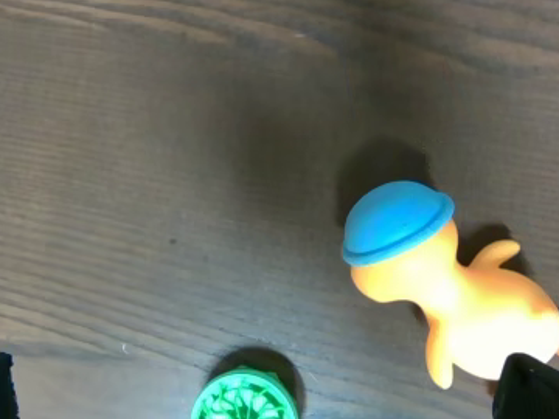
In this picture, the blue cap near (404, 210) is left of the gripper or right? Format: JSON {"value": "right"}
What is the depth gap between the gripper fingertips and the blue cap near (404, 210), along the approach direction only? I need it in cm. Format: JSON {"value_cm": 12.0}
